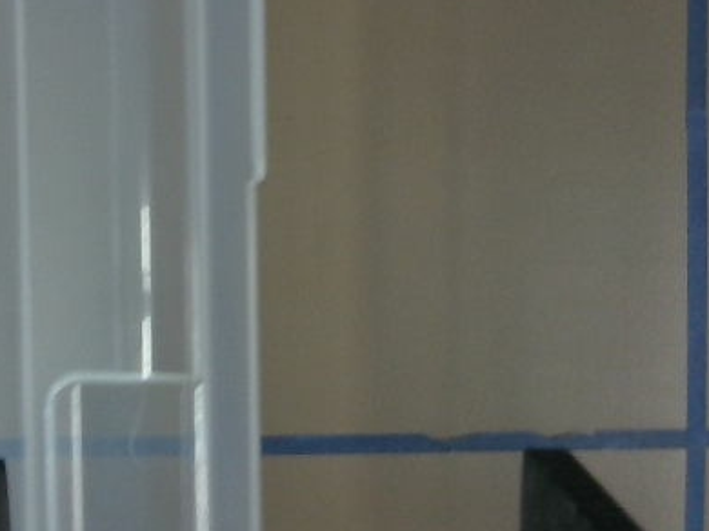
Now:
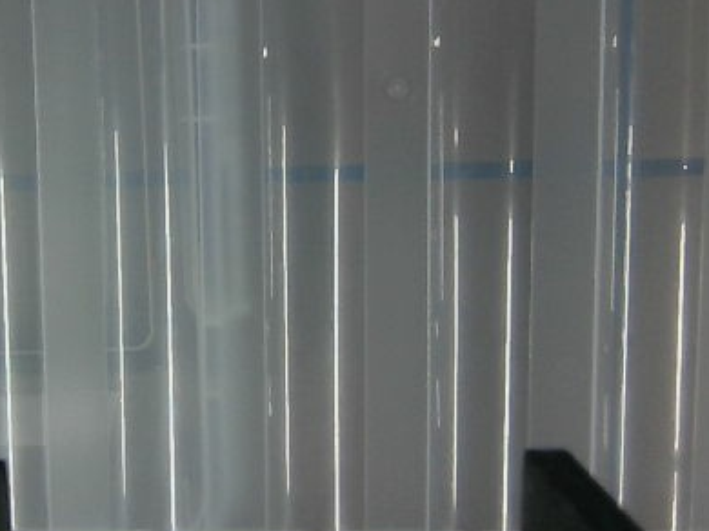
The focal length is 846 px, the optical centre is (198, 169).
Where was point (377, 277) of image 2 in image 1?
out of view
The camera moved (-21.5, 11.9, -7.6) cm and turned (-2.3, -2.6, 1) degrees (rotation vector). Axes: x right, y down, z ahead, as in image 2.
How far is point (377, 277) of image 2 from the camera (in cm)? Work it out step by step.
Match in image 1: out of view, so can't triangulate
Estimated depth ~ 32.2 cm
